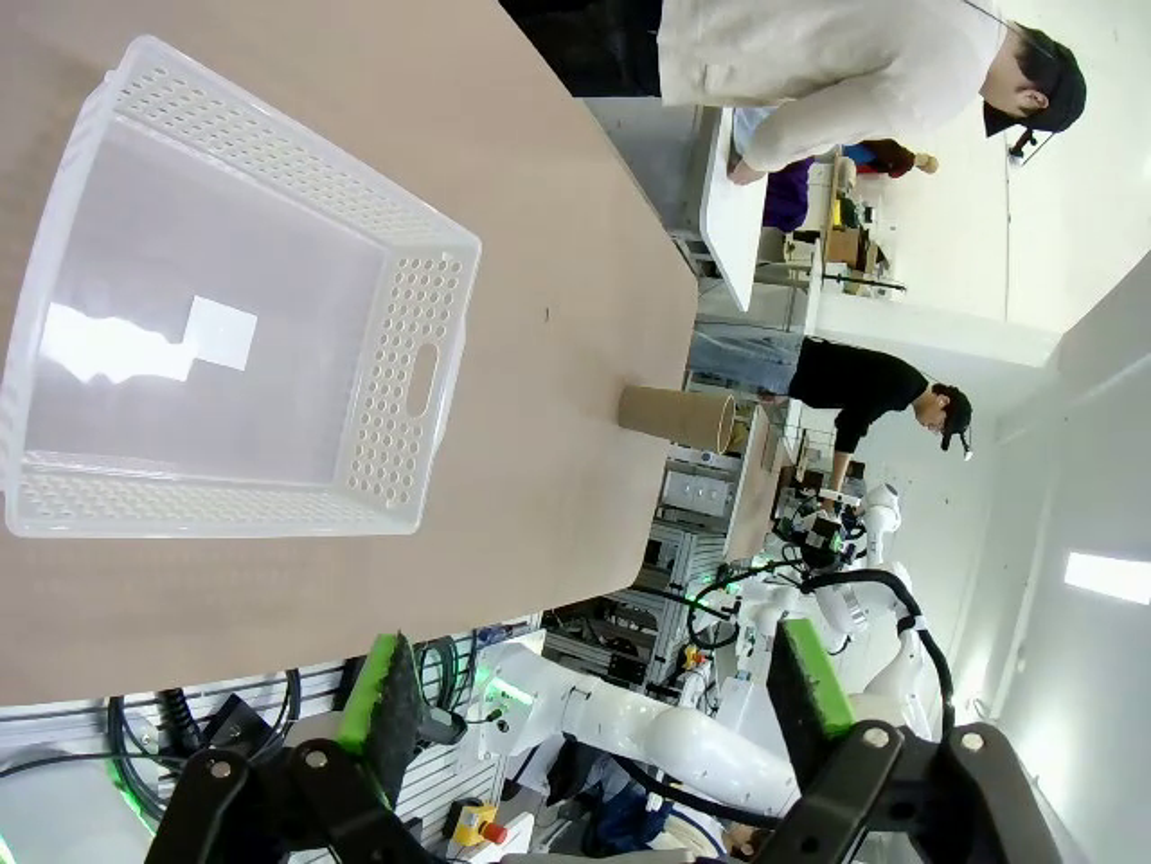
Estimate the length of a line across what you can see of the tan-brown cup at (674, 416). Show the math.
Real span ≈ 7.0 cm
Opposite edges: (670, 439), (680, 391)
Span in pixels = √((680 − 670)² + (439 − 391)²) = 49 px
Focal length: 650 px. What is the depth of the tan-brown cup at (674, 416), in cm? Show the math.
Distance = focal length × real span / span in pixels = 650 × 7.0 / 49 = 92.9 cm
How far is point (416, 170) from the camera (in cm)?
47.0
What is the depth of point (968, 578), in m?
3.75
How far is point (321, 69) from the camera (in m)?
0.36
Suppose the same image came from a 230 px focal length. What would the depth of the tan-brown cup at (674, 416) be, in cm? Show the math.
Distance = focal length × real span / span in pixels = 230 × 7.0 / 49 = 32.9 cm
